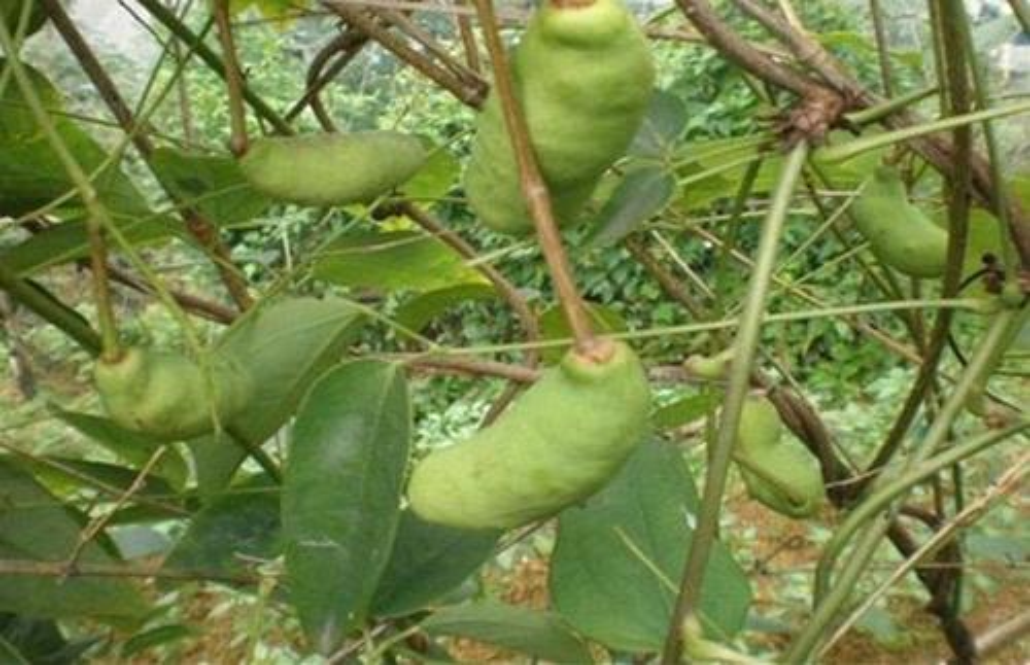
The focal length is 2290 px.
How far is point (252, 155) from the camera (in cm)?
82.1
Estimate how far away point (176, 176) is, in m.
0.992
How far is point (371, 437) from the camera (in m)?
0.831
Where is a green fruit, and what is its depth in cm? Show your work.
Location: (540, 447)
Edge pixels: (423, 517), (645, 381)
Span in pixels = √((645 − 423)² + (517 − 381)²) = 260 px
True span ≈ 7.5 cm
Depth = focal length × true span / span in pixels = 2290 × 7.5 / 260 = 66.1 cm
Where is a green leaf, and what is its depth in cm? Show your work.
Location: (345, 495)
Edge pixels: (320, 651), (365, 361)
Span in pixels = √((365 − 320)² + (651 − 361)²) = 293 px
True span ≈ 10.6 cm
Depth = focal length × true span / span in pixels = 2290 × 10.6 / 293 = 82.8 cm
